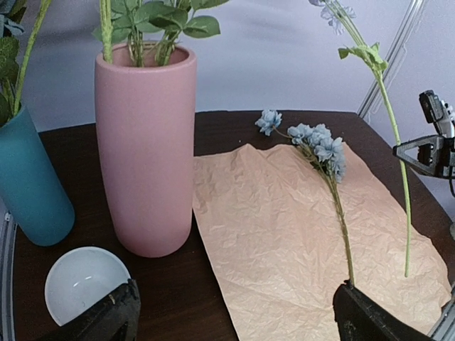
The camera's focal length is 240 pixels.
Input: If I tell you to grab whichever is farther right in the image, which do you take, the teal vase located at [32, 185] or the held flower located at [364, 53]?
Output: the held flower
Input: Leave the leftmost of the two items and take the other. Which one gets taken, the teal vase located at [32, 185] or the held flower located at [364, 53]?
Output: the held flower
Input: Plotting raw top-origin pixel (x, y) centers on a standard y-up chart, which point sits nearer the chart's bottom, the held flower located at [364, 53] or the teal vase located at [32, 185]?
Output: the held flower
